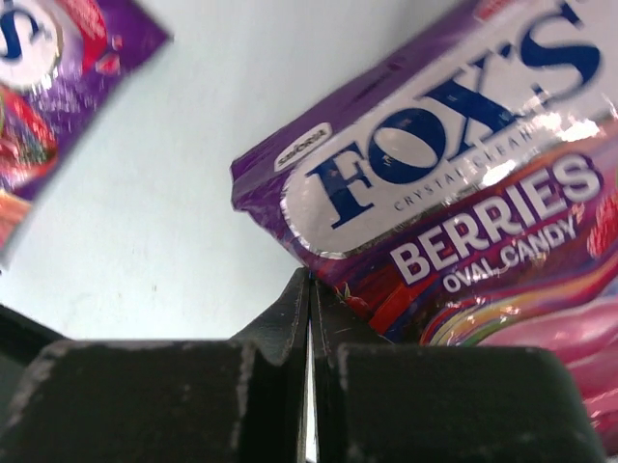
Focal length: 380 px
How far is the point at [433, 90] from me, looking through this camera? 9.9 cm.
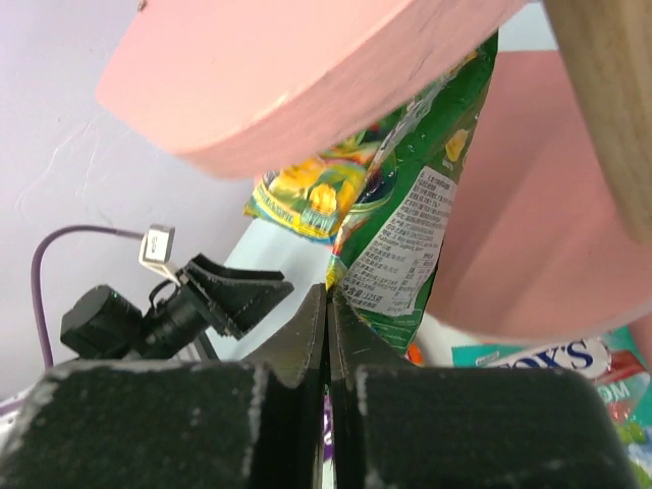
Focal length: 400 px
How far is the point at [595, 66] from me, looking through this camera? 9.8 cm.
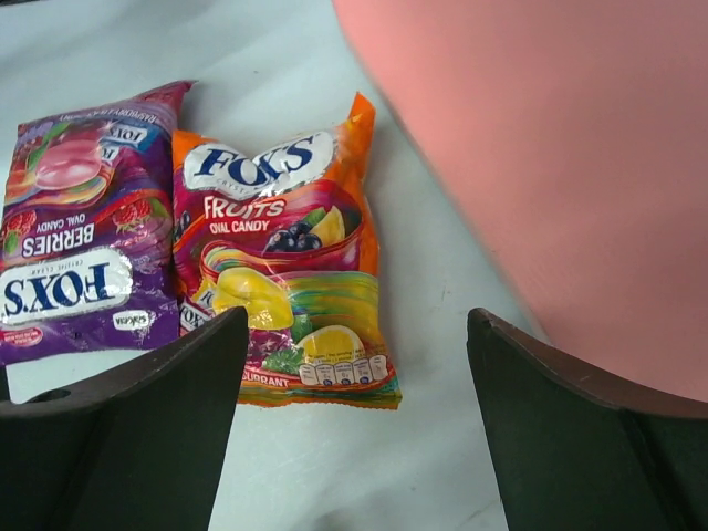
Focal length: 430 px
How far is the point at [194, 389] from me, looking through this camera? 10.3 cm.
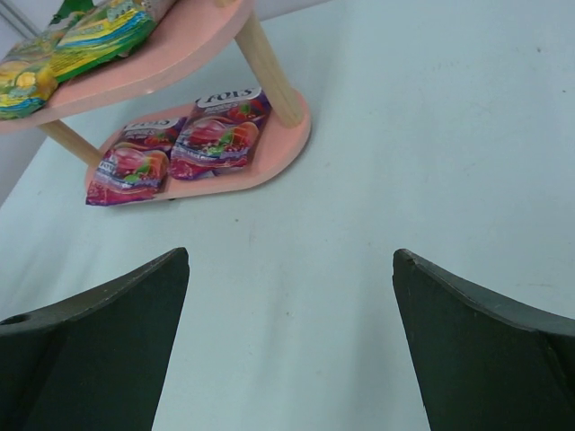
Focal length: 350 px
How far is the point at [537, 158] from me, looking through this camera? 32.5 cm.
